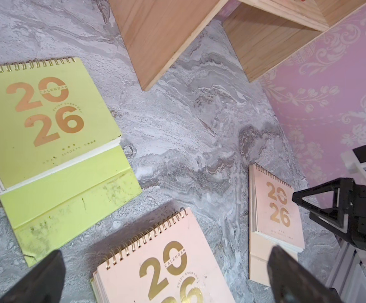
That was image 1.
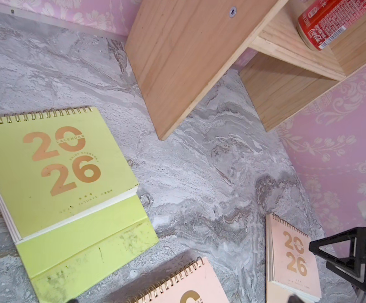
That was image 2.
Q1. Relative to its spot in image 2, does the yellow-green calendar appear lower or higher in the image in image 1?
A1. Higher.

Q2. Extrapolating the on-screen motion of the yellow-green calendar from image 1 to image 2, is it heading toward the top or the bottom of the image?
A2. The bottom.

